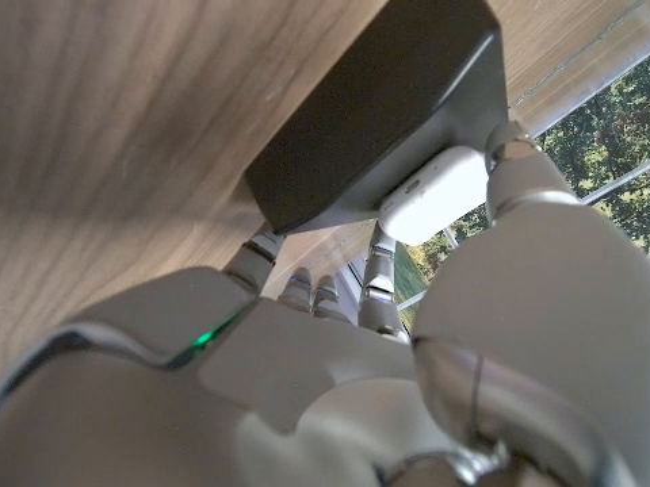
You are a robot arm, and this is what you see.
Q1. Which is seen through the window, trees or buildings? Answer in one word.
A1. Trees

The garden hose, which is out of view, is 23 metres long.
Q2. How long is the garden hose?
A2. The garden hose is 23 metres long.

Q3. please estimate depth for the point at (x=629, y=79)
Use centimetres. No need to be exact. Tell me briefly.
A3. The camera sees the point at (x=629, y=79) at a depth of 39cm.

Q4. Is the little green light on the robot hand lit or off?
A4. It's lit

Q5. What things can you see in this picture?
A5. A grey robot hand, a dark angular block, a small white rounded case, a wood-grain surface and a window with trees outside.

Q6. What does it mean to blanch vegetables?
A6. Boil briefly, then cool in ice water

